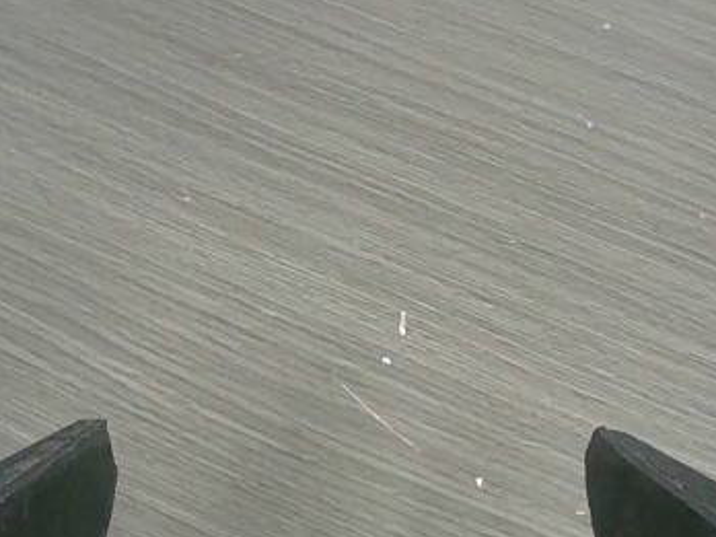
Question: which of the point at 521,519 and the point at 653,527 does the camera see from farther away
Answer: the point at 521,519

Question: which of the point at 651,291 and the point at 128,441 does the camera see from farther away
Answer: the point at 651,291

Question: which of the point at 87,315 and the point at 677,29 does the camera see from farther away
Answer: the point at 677,29

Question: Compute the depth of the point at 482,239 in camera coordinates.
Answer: 33.4 centimetres

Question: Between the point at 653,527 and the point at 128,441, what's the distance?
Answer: 19.6 centimetres

